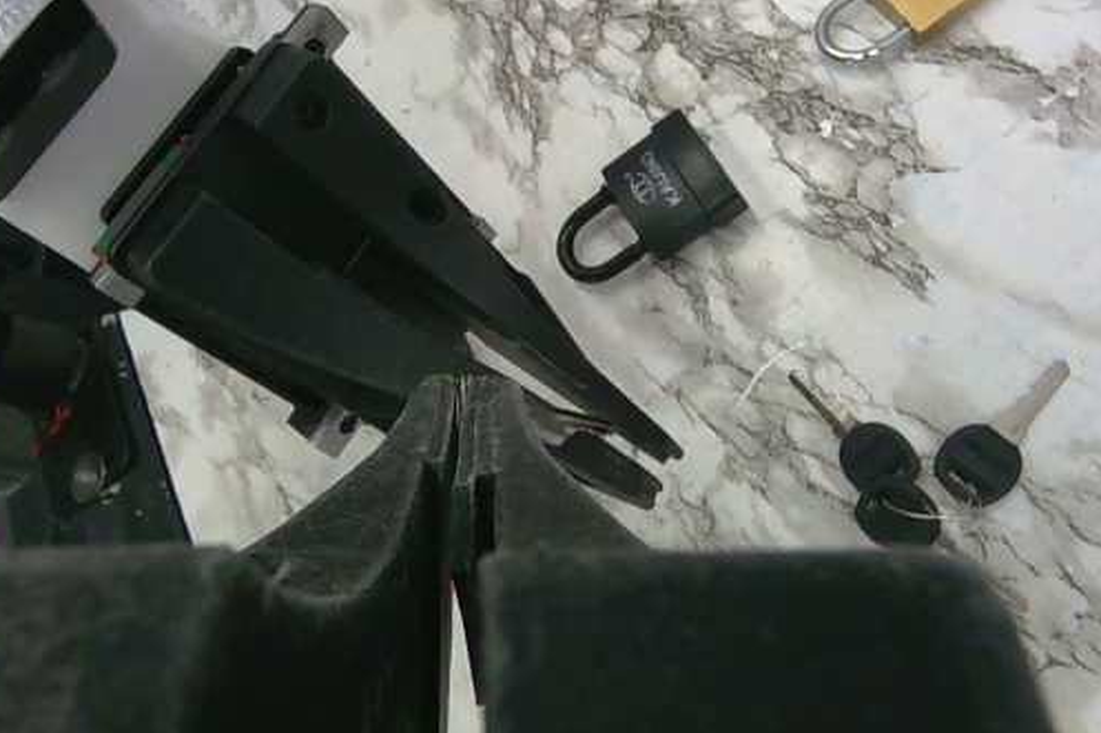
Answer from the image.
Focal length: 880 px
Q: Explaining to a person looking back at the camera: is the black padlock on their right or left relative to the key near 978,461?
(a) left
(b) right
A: (b) right
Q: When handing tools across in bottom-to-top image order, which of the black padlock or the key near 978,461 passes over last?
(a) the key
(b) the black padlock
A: (b) the black padlock
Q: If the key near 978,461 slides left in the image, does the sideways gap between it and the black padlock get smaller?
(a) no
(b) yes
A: (b) yes
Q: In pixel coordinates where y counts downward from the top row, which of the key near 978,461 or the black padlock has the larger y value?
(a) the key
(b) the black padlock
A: (a) the key
